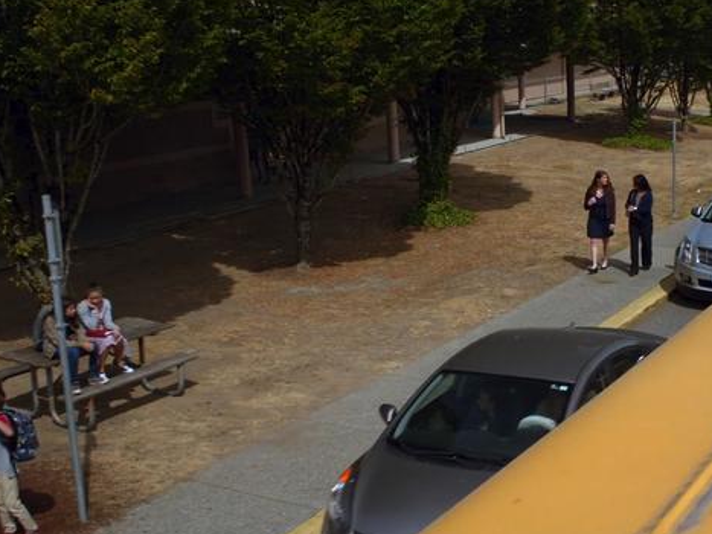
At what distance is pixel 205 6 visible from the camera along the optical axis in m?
13.4

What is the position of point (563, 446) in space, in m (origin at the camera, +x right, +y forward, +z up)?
(0.70, 3.62, -0.61)

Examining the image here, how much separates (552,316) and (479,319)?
1029mm

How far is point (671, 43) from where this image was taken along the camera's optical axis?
1191 inches

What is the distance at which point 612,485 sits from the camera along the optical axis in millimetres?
3052

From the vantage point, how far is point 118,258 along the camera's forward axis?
1923 cm

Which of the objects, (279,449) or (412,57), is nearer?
(279,449)

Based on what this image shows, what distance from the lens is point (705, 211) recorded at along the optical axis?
1614cm

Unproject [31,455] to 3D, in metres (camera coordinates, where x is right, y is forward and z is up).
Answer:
(-2.48, 8.67, -1.45)

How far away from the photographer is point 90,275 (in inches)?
715

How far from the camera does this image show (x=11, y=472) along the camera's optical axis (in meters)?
8.51

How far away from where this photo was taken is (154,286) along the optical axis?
1728cm

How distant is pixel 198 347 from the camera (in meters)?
14.0

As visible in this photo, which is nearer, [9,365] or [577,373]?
[577,373]

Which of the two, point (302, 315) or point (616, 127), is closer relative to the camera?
point (302, 315)

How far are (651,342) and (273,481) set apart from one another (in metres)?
3.51

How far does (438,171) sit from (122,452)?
11722mm

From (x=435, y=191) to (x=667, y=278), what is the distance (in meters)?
5.82

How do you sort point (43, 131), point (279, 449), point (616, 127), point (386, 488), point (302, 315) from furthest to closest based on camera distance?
point (616, 127), point (302, 315), point (43, 131), point (279, 449), point (386, 488)

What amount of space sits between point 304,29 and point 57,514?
7865 millimetres

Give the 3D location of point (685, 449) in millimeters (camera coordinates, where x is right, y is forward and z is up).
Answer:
(1001, 3194, -556)

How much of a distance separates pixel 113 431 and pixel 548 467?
8.37 m

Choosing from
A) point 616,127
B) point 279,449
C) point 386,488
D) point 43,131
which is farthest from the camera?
point 616,127
